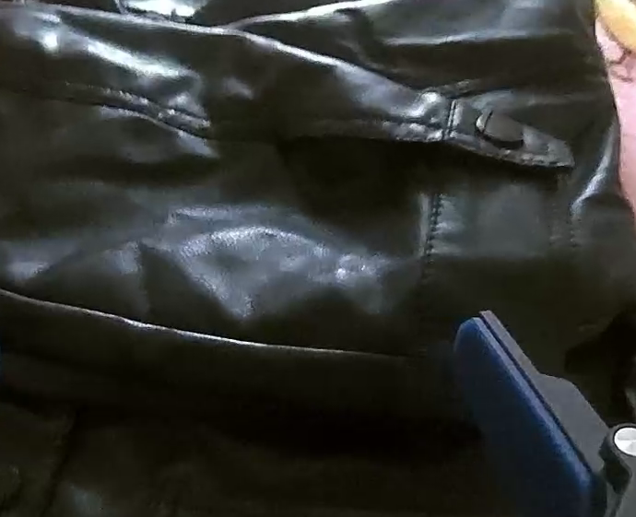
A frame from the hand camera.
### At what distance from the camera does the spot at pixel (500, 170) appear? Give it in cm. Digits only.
16.8

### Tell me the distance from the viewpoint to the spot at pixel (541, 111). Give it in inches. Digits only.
8.2

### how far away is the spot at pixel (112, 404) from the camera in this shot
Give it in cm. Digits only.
16.3

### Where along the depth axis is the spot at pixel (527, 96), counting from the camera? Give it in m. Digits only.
0.212

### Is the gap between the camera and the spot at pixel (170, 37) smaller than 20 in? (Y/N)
Y

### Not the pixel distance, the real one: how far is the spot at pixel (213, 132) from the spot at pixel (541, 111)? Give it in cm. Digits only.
13.0

